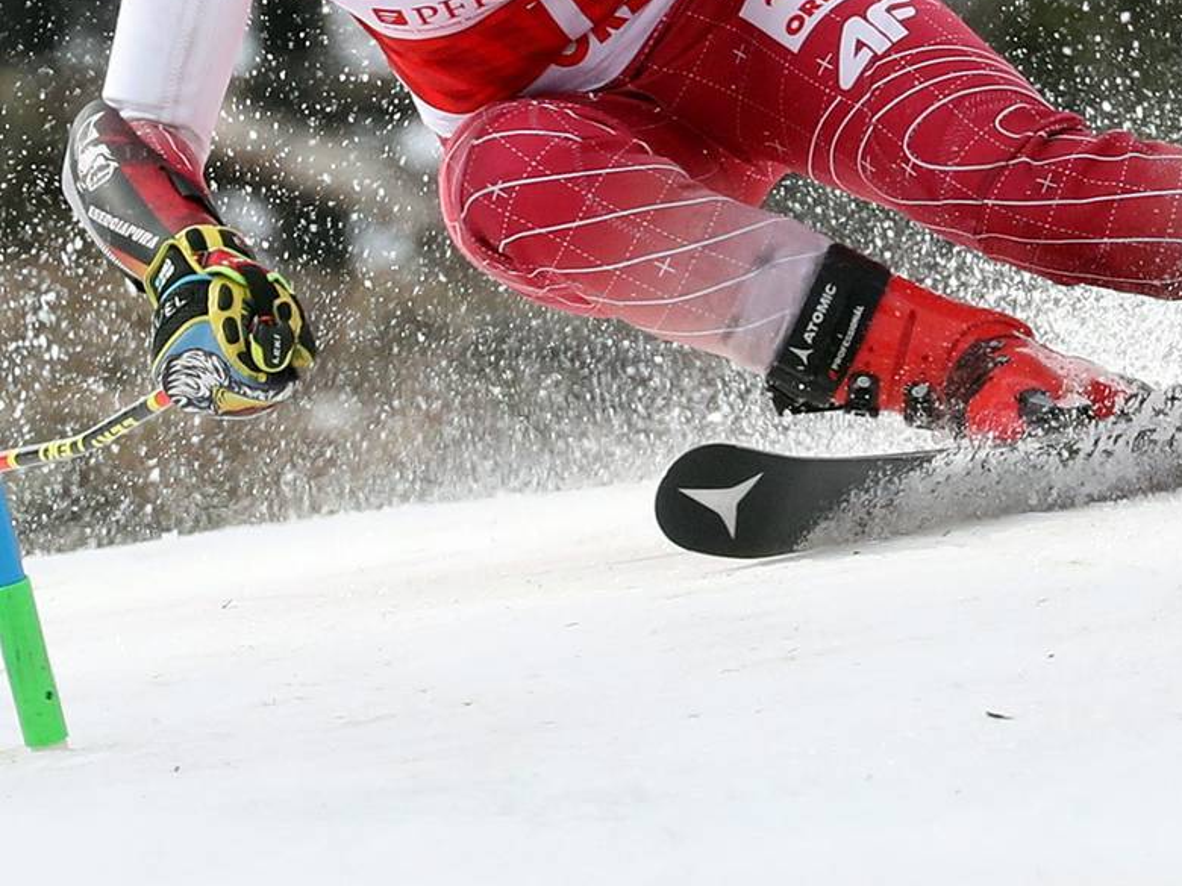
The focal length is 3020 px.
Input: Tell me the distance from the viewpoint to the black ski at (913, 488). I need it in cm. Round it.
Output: Maybe 229 cm.
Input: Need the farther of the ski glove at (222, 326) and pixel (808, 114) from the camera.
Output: Looks like pixel (808, 114).
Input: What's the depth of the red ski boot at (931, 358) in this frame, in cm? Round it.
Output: About 237 cm from the camera.
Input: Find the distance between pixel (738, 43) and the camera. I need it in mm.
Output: Somewhere near 2537 mm.
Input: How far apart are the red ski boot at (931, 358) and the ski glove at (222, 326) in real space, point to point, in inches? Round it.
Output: Roughly 22 in.
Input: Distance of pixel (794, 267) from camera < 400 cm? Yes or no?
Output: yes
